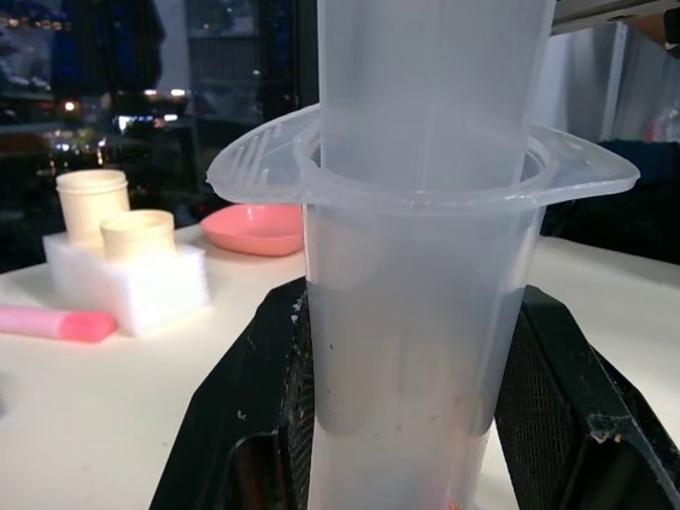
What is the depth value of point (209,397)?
Looks like 6.5 cm.
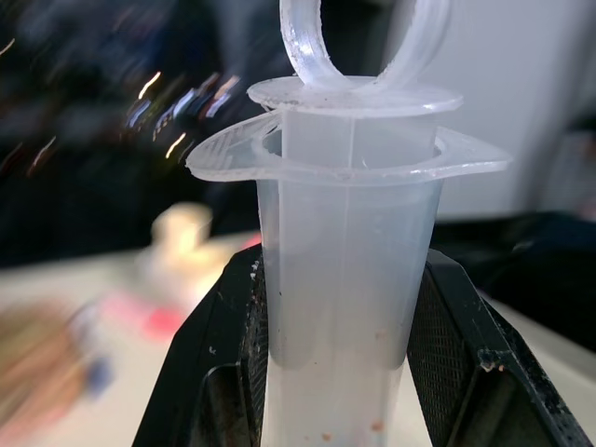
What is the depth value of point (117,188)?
Looks like 84.9 cm.
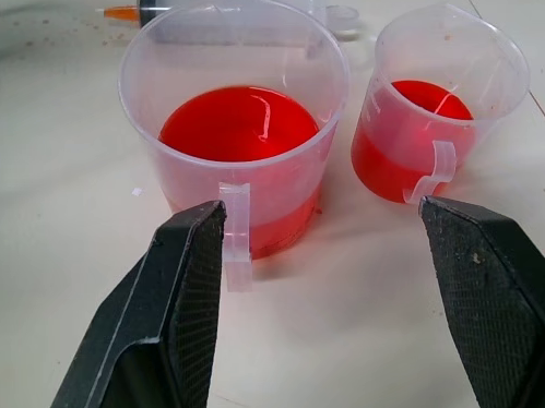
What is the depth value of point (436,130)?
Looks like 21.0 cm.
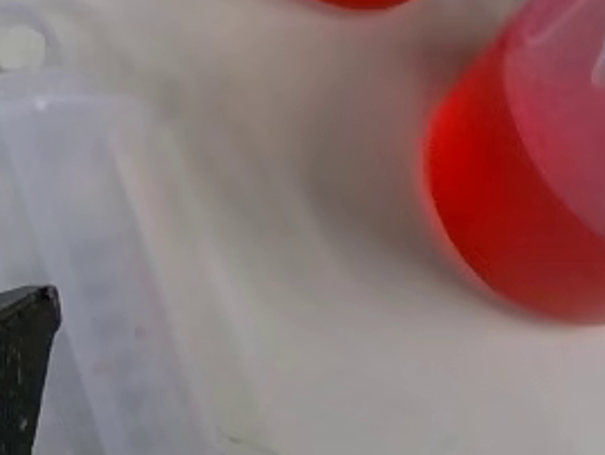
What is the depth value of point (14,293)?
Looks like 10.0 cm.
